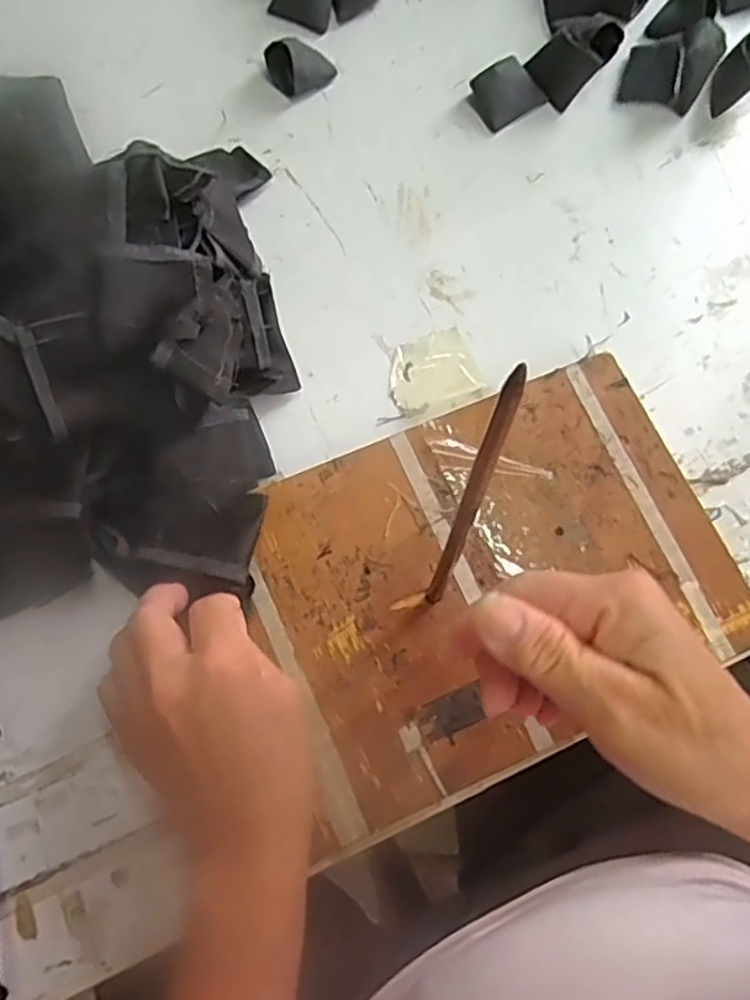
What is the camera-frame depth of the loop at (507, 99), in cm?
46.5
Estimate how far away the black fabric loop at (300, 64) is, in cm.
46.0
